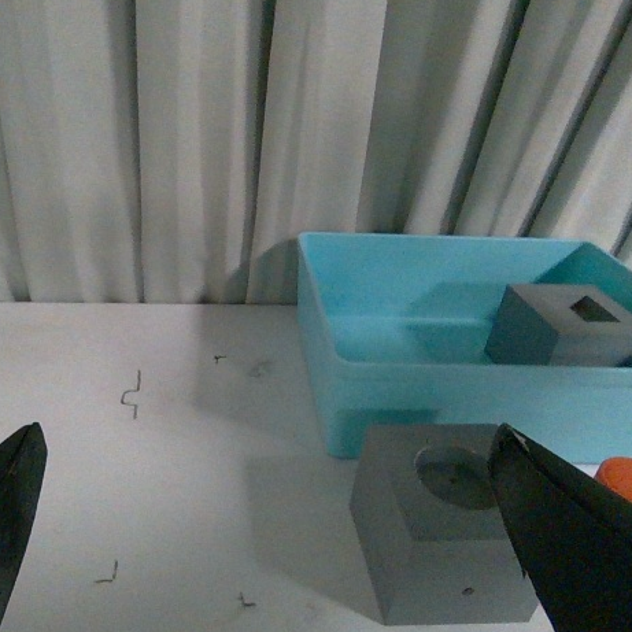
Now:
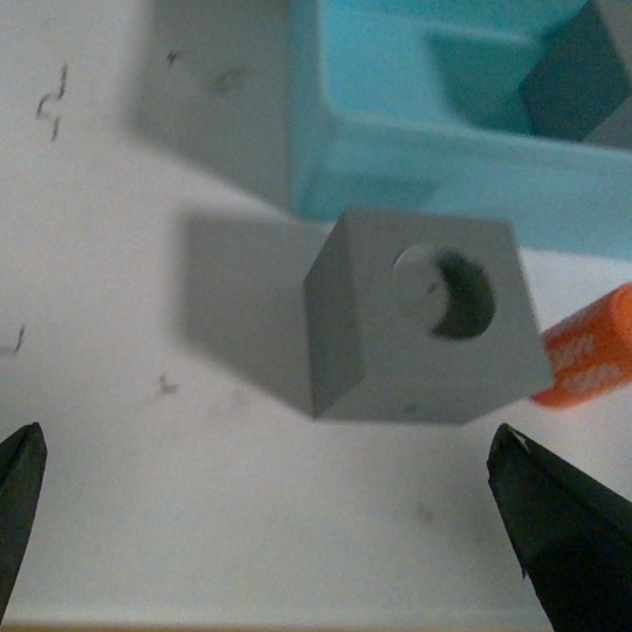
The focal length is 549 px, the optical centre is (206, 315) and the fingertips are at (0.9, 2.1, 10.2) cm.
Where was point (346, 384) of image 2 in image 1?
[401, 564]
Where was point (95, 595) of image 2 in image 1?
out of view
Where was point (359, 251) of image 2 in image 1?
[385, 453]
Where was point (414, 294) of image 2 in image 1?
[440, 482]
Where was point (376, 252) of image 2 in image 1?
[399, 452]
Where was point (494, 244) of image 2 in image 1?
[490, 440]
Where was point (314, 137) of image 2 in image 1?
[334, 384]
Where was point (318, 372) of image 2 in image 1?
[376, 571]
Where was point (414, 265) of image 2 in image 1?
[433, 462]
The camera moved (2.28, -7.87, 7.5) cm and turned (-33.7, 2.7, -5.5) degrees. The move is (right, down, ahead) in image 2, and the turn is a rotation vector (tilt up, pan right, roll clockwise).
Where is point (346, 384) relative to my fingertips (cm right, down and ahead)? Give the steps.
Match in image 1: (401, 564)
Lens distortion: small
Corrected for the turn = (401, 564) rotated by (33.7, -2.7, 5.5) degrees = (349, 239)
Parallax in y = 239 - 384 = -145 px
Pixels from centre = 239 - 315 = -76 px
Depth = (focal length * move down - pixels from centre * move ahead) / parallax = (549 * (-7.87) - (-76) * 7.5) / (-145) = (-4320.63 - (-570)) / (-145) = -3750.63 / (-145) = 25.9 cm
Right of the camera = (x - centre x) * depth / focal length = (346 - 206) * 25.9 / 549 = 6.6 cm
Down from the camera = (y - centre y) * depth / focal length = (384 - 315) * 25.9 / 549 = 3.3 cm
From the fingertips = (right, down, depth) - fingertips = (6.6, 3.3, 25.9) - (0.9, 2.1, 10.2) = (5.7, 1.2, 15.7) cm
If I closed now, would that point be between the fingertips? no
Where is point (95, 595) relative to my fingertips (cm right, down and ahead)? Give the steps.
Match in image 1: out of view, so can't triangulate
Estimated depth ~ 26.1 cm
Right of the camera ~ -5.4 cm
Down from the camera ~ 13.5 cm
From the fingertips = (right, down, depth) - fingertips = (-5.4, 13.5, 26.1) - (0.9, 2.1, 10.2) = (-6.3, 11.4, 15.9) cm
If I closed now, would that point be between the fingertips? no
